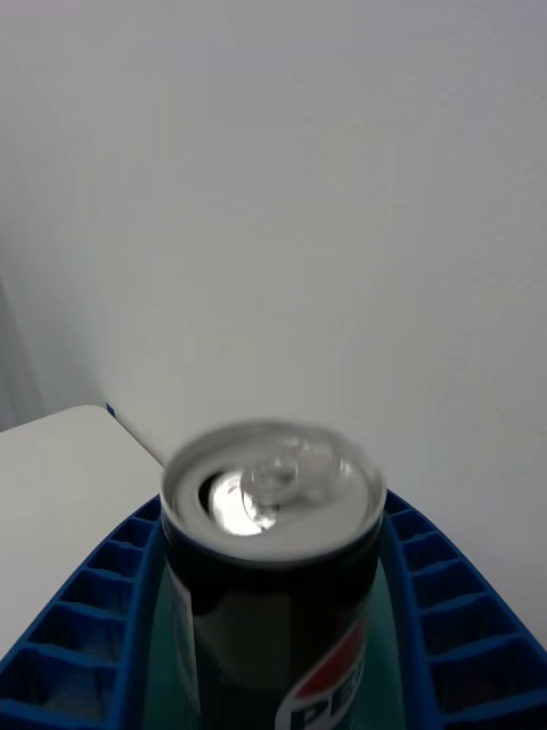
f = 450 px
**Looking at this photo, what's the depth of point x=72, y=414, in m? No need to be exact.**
0.66

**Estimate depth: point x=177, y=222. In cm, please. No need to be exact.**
40

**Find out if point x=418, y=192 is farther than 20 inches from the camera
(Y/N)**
N

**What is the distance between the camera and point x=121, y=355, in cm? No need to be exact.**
59

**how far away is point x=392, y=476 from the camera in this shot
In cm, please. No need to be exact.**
30

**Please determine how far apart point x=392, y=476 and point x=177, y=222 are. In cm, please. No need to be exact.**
28

